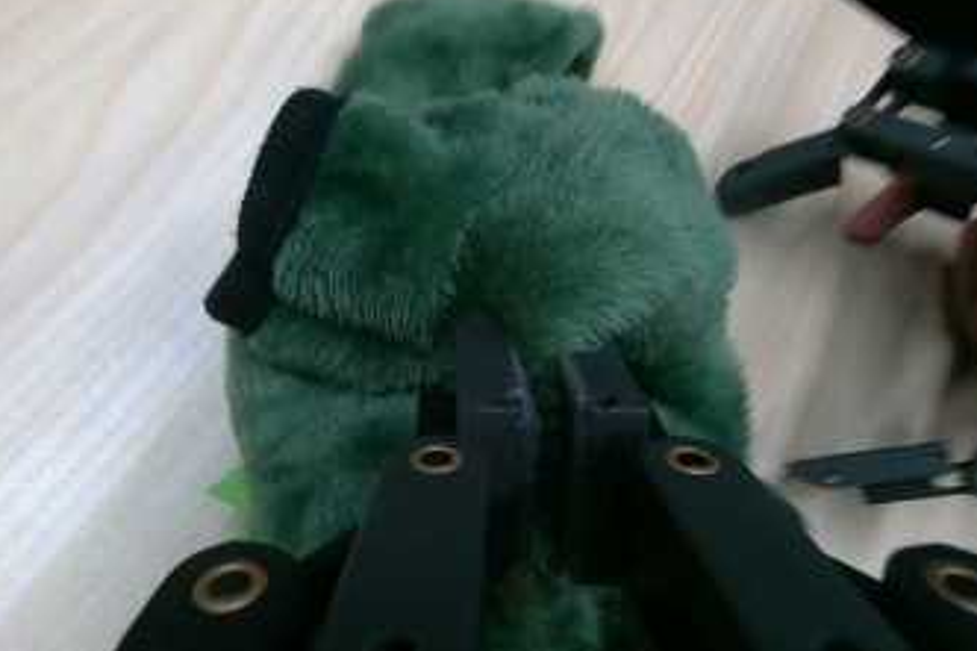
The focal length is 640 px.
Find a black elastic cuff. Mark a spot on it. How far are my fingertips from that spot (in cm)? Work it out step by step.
Where the fingertips would meet: pixel (522, 360), depth: about 11.4 cm
Black elastic cuff: pixel (239, 301), depth: about 11.3 cm
Forward = object depth - fingertip depth = 11.3 - 11.4 = -0.1 cm
Right of the fingertips: about -5.0 cm
Down from the fingertips: about -1.0 cm
Straight-line distance = sqrt(forward^2 + right^2 + down^2) = sqrt((-0.1)^2 + (-5.0)^2 + (-1.0)^2) = 5.1 cm
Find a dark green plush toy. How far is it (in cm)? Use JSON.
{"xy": [475, 184], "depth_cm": 10.8}
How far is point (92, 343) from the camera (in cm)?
16.6
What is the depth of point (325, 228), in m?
0.111
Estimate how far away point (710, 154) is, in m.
0.242
